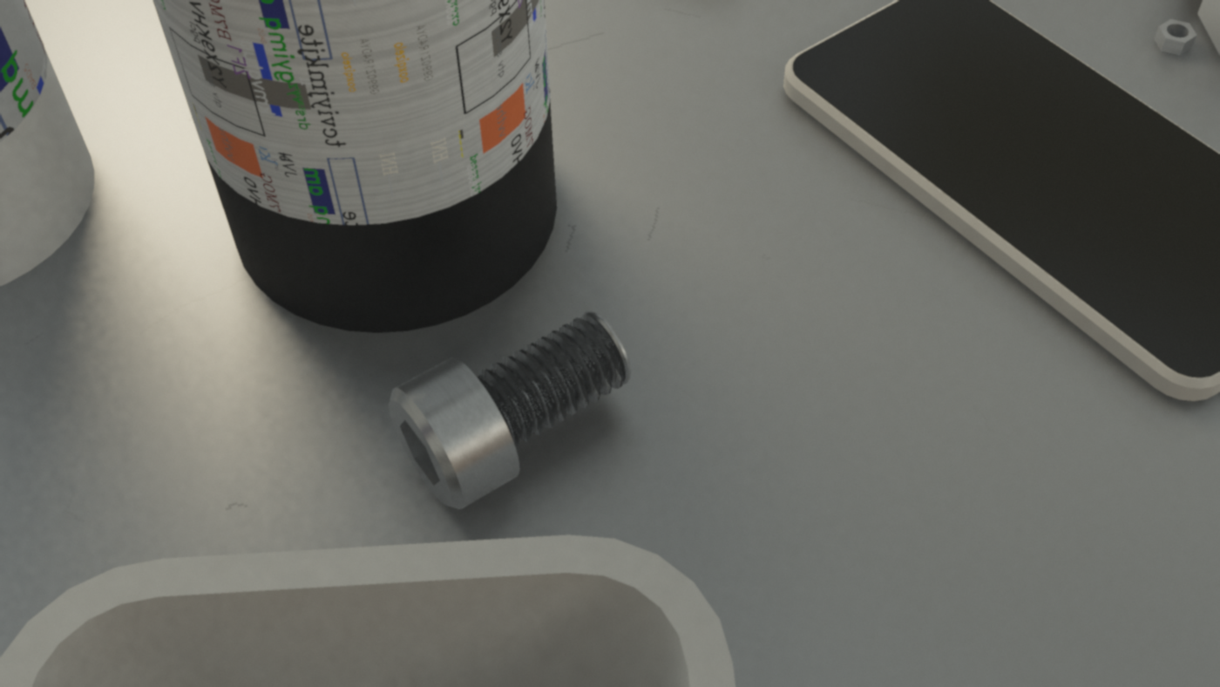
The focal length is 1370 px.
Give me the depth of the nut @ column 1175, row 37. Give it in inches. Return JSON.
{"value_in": 16.1}

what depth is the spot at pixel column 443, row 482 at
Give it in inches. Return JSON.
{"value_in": 11.9}

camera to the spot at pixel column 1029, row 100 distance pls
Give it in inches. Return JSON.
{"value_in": 15.3}

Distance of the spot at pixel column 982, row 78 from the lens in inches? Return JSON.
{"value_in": 15.5}

